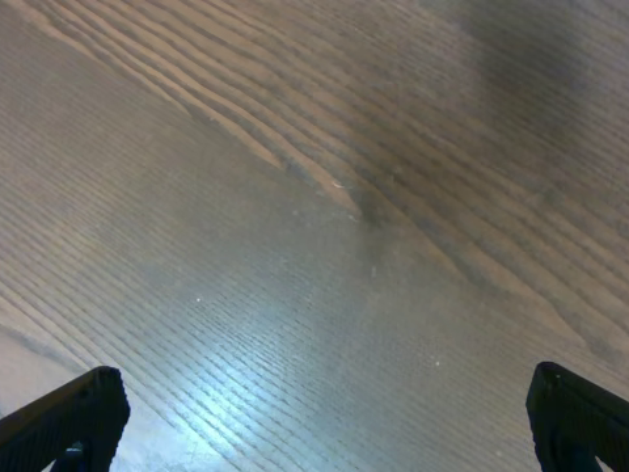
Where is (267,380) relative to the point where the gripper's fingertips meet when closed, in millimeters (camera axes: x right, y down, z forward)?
(-29, 59, 178)

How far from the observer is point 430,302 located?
0.269m

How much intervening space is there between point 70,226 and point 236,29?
178mm

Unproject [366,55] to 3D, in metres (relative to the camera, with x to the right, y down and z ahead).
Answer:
(0.035, -0.121, 0.284)

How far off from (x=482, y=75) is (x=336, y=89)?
0.096m

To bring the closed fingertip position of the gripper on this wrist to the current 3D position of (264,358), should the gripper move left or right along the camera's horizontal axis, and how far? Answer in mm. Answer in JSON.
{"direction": "left", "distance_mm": 32}

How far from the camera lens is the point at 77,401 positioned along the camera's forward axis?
0.258 feet

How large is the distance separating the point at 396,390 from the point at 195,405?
13.0 centimetres

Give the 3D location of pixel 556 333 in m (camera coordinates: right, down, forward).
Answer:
(0.150, 0.061, 0.261)

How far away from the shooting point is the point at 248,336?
27.7 cm

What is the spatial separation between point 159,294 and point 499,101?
25.7 cm

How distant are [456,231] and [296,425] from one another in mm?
160

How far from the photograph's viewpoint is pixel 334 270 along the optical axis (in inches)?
10.84

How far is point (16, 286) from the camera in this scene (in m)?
0.292

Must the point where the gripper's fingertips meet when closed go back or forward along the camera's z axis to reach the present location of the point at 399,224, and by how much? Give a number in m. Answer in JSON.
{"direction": "forward", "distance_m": 0.179}

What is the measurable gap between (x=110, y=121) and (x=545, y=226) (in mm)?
299

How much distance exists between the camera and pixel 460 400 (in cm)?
26.3

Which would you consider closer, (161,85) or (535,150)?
(535,150)

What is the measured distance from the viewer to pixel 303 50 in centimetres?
28.8

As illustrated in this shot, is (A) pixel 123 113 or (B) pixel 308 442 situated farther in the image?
(A) pixel 123 113

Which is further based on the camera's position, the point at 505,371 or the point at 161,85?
the point at 161,85

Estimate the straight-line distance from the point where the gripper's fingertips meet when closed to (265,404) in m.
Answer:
0.195

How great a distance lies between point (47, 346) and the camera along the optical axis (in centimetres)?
28.7

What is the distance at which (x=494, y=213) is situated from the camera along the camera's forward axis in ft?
0.885

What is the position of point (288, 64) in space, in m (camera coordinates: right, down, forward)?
(-0.017, -0.116, 0.288)
